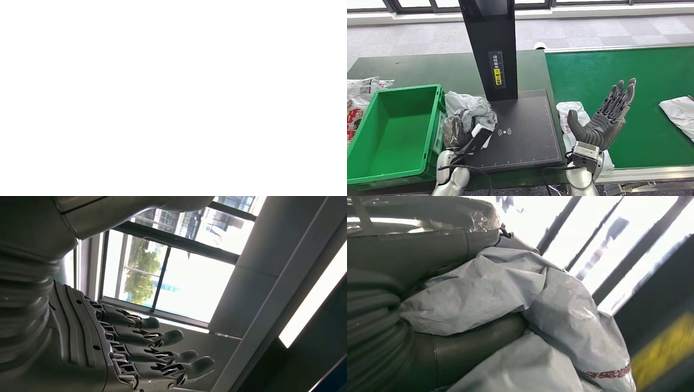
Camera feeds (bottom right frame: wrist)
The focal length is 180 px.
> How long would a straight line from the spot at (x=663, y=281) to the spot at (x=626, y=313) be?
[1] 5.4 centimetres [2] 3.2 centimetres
[1] 5.4 centimetres
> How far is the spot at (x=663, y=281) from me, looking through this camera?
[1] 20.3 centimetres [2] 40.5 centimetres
[1] 20.3 centimetres
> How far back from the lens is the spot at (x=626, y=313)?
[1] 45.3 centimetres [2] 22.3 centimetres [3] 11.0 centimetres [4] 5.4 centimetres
[2] 22.3 centimetres
